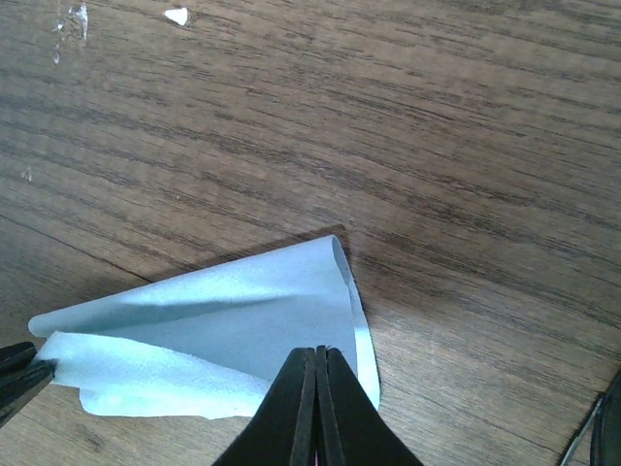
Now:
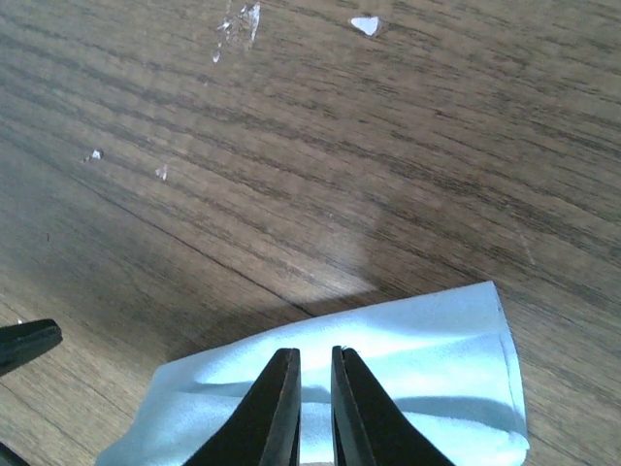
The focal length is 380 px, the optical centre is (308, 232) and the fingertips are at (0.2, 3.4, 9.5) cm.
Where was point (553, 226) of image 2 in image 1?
[360, 183]
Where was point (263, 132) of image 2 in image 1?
[108, 125]
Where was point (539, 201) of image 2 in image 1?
[345, 161]
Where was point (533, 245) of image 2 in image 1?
[347, 202]
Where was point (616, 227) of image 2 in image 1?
[408, 177]
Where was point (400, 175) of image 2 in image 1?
[228, 151]
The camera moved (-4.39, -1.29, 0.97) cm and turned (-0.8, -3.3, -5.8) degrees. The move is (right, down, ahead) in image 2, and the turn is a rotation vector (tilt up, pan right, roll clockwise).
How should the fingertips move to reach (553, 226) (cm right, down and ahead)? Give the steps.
Same point in image 1: (360, 183)
Lens distortion: small
Corrected for the turn = (360, 183) rotated by (0.8, 3.3, 5.8) degrees = (388, 184)
Parallax in x = 388 - 553 = -165 px
Pixels from centre = 388 - 308 = 80 px
Depth = (focal length * move right - pixels from centre * move ahead) / parallax = (380 * (-4.39) - 80 * 0.97) / (-165) = (-1668.2 - 77.6) / (-165) = -1745.8 / (-165) = 10.6 cm
Right of the camera = (x - centre x) * depth / focal length = (553 - 308) * 10.6 / 380 = 6.8 cm
Down from the camera = (y - centre y) * depth / focal length = (226 - 232) * 10.6 / 380 = -0.2 cm
From the fingertips = (right, down, depth) - fingertips = (6.8, -0.2, 10.6) - (0.2, 3.4, 9.5) = (6.6, -3.6, 1.1) cm
Would the fingertips close on that exact spot? no
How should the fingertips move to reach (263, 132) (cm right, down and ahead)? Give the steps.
Same point in image 1: (108, 125)
Lens distortion: small
Corrected for the turn = (108, 125) rotated by (0.8, 3.3, 5.8) degrees = (146, 104)
Parallax in x = 146 - 263 = -117 px
Pixels from centre = 146 - 308 = -162 px
Depth = (focal length * move right - pixels from centre * move ahead) / parallax = (380 * (-4.39) - (-162) * 0.97) / (-117) = (-1668.2 - (-157.14)) / (-117) = -1511.06 / (-117) = 12.9 cm
Right of the camera = (x - centre x) * depth / focal length = (263 - 308) * 12.9 / 380 = -1.5 cm
Down from the camera = (y - centre y) * depth / focal length = (132 - 232) * 12.9 / 380 = -3.4 cm
From the fingertips = (right, down, depth) - fingertips = (-1.5, -3.4, 12.9) - (0.2, 3.4, 9.5) = (-1.7, -6.8, 3.4) cm
Would the fingertips close on that exact spot? no
